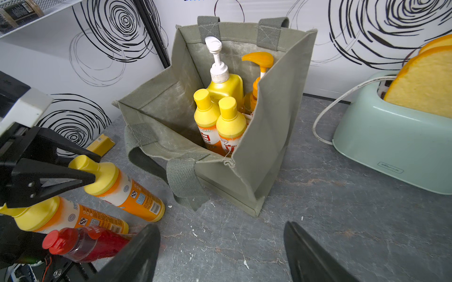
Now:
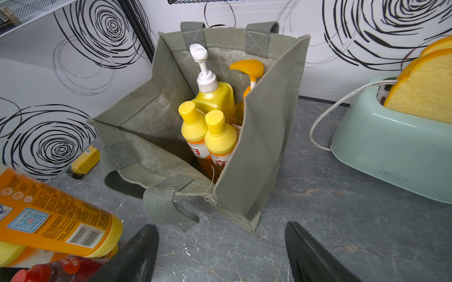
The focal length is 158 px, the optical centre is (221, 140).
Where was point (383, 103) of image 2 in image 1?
[383, 98]
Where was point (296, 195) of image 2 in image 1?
[298, 185]
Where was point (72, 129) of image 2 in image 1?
[84, 118]
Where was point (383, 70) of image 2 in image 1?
[385, 69]
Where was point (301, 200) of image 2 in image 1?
[303, 189]
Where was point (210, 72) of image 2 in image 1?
[222, 63]
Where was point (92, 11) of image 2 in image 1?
[107, 6]
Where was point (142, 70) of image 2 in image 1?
[151, 64]
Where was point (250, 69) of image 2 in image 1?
[261, 60]
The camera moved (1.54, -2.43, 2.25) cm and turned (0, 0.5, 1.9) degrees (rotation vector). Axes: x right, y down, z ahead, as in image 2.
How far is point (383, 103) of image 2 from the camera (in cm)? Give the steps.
In image 1: (383, 98)
Lens distortion: small
Corrected for the turn = (383, 98) rotated by (0, -0.5, -1.9) degrees = (379, 93)
Disparity in y = 93 - 103 = -10 px
Pixels from centre = 93 - 140 = -47 px
Depth = (focal length * move down - pixels from centre * move ahead) / disparity = (158 * (-2.43) - (-47) * 2.25) / (-10) = (-383.94 - (-105.75)) / (-10) = -278.19 / (-10) = 27.8 cm
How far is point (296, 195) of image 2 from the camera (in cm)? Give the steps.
In image 1: (298, 185)
Lens distortion: small
Corrected for the turn = (298, 185) rotated by (0, -0.5, -1.9) degrees = (298, 182)
Disparity in y = 182 - 195 = -13 px
Pixels from centre = 182 - 140 = 42 px
Depth = (focal length * move down - pixels from centre * move ahead) / disparity = (158 * (-2.43) - 42 * 2.25) / (-13) = (-383.94 - 94.5) / (-13) = -478.44 / (-13) = 36.8 cm
